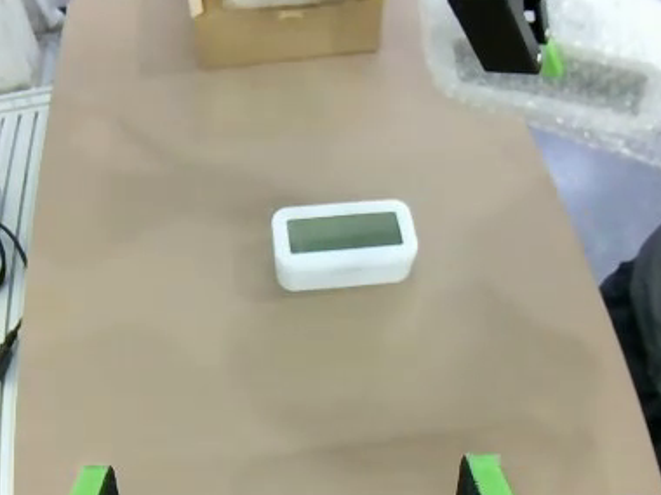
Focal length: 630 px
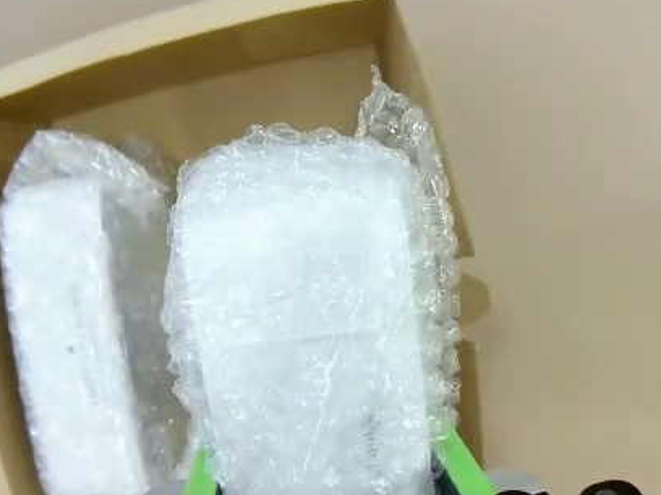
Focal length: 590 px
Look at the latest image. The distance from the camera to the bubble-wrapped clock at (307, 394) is 116 millimeters.
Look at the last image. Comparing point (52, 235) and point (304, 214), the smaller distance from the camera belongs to point (304, 214).
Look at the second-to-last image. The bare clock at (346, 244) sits 608 millimeters from the camera.
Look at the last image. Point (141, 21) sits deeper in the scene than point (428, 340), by 76 millimeters.
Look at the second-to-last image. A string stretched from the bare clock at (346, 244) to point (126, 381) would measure 246 millimeters.
